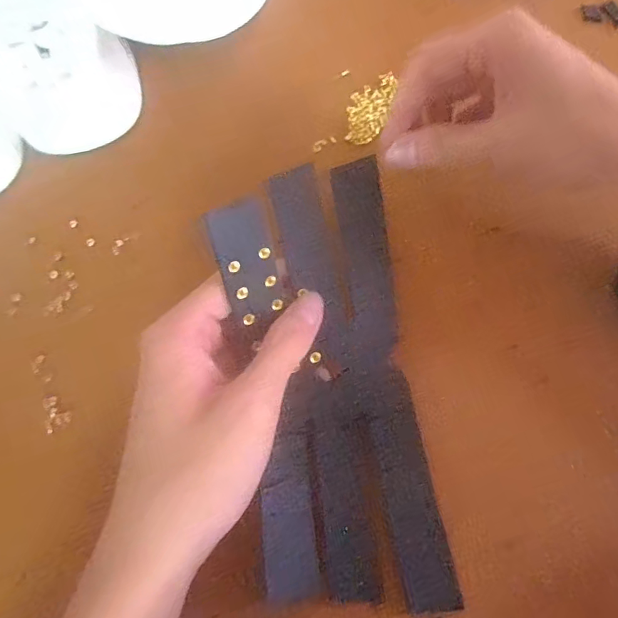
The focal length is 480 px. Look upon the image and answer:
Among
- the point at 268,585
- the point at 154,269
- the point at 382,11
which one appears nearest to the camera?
the point at 268,585

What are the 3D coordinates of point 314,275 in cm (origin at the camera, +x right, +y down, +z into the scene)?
(0.4, -1.7, 24.1)

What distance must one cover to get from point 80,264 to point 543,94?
0.855ft

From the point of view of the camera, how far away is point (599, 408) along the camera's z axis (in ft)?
0.789

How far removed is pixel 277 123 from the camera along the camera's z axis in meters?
0.313

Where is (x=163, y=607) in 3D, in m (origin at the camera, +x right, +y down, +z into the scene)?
(-0.051, 0.108, 0.198)

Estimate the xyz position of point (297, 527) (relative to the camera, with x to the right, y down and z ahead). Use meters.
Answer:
(-0.003, 0.100, 0.238)

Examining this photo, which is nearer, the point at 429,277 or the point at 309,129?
the point at 429,277

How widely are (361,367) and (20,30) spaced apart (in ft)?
0.920

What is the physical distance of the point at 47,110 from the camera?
0.295 meters

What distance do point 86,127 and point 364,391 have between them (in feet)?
0.751

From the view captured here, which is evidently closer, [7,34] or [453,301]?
[453,301]

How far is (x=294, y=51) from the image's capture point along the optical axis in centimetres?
33.1

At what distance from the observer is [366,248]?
25.0cm

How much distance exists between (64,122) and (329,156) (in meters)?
0.158

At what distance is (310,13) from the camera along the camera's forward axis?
13.23 inches

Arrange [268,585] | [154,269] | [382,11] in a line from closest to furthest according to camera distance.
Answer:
[268,585]
[154,269]
[382,11]

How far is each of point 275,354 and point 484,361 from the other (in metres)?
0.115

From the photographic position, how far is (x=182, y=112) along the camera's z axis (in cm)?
32.4

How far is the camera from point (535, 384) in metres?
0.248

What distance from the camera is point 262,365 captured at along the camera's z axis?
20.5 centimetres

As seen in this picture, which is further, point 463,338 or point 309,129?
point 309,129

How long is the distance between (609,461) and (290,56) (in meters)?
0.321
